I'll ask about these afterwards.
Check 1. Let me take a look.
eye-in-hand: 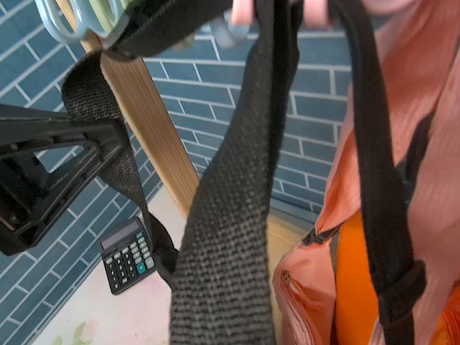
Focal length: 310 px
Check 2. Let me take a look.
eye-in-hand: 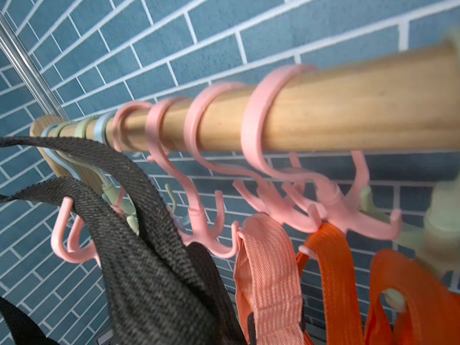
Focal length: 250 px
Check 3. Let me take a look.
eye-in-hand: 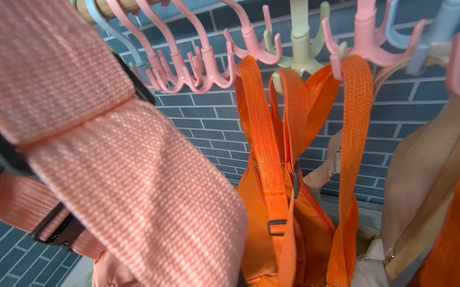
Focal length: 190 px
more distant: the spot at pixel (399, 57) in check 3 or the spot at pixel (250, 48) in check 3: The spot at pixel (250, 48) in check 3.
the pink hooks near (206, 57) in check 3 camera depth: 20.0 centimeters.
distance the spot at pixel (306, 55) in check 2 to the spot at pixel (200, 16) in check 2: 13.4 centimeters.
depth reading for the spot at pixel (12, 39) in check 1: 53.1 centimeters.
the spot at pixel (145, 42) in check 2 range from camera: 37.1 centimeters.
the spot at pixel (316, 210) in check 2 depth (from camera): 16.8 centimeters.
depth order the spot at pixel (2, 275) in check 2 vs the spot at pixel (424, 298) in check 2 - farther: The spot at pixel (2, 275) in check 2.
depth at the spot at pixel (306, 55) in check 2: 28.7 centimeters.
